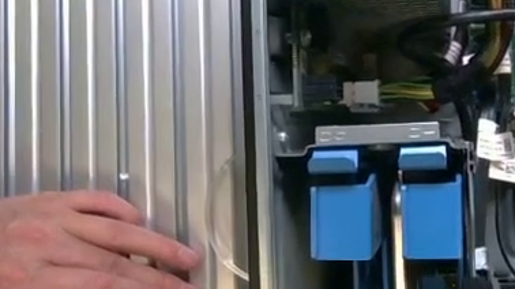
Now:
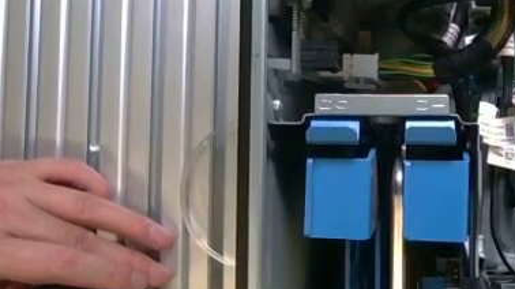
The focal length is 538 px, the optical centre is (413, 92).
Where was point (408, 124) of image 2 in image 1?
[402, 151]
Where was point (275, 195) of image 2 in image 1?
[285, 221]
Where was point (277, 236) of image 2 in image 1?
[289, 258]
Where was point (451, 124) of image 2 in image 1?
[442, 149]
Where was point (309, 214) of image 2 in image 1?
[315, 239]
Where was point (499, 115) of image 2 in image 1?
[498, 130]
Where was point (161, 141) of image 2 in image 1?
[185, 166]
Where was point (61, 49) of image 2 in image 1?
[90, 85]
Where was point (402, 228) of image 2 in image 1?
[402, 247]
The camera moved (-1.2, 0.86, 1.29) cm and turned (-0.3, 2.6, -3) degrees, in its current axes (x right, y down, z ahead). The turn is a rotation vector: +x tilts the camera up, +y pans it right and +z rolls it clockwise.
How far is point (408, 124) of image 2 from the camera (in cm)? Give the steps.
Match in image 1: (402, 151)
Lens distortion: small
With the camera's turn undone = (402, 151) rotated by (0.3, -2.6, 3) degrees = (375, 147)
Disparity in x = 375 - 408 = -33 px
Pixels from centre = 375 - 413 = -38 px
Depth = (focal length × move right - pixels from centre × move ahead) / disparity = (538 × (-1.2) - (-38) × 1.29) / (-33) = (-645.6 - (-49.02)) / (-33) = -596.58 / (-33) = 18.1 cm
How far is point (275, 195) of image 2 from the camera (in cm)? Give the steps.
Match in image 1: (285, 221)
Lens distortion: small
With the camera's turn undone = (285, 221) rotated by (0.3, -2.6, 3) degrees = (252, 212)
Disparity in x = 252 - 275 = -23 px
Pixels from centre = 252 - 413 = -161 px
Depth = (focal length × move right - pixels from centre × move ahead) / disparity = (538 × (-1.2) - (-161) × 1.29) / (-23) = (-645.6 - (-207.69)) / (-23) = -437.91 / (-23) = 19.0 cm
